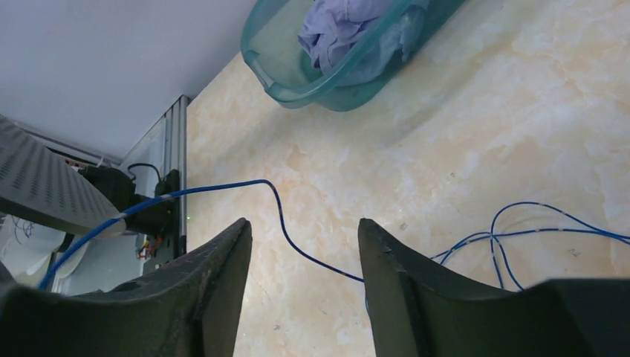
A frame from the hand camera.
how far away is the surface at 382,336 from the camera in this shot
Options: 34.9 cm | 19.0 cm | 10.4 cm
10.4 cm
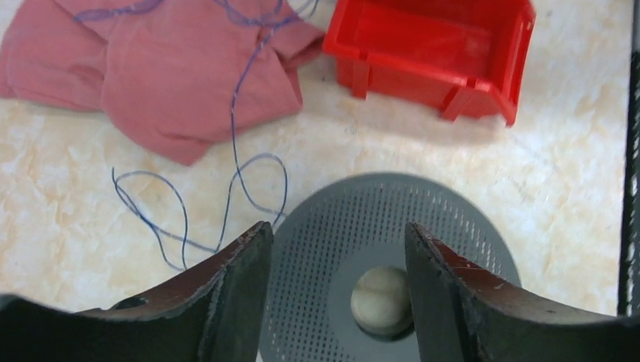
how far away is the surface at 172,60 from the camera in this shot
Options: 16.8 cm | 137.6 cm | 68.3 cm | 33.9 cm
33.9 cm
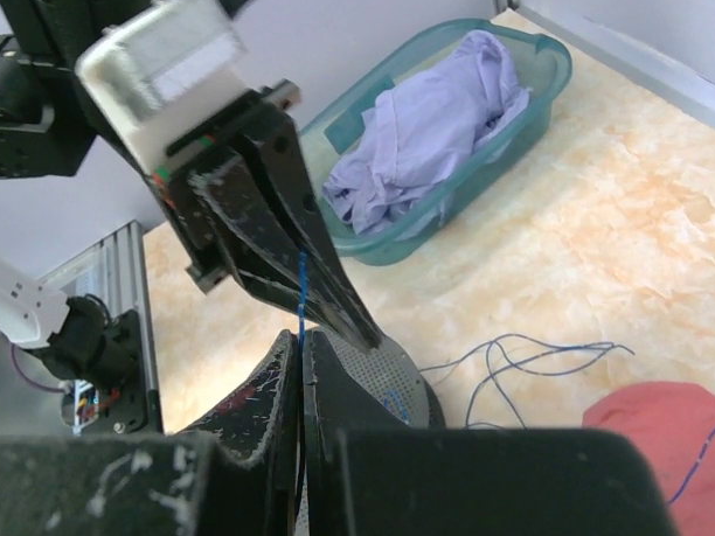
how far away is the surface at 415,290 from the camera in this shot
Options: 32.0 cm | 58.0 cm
58.0 cm
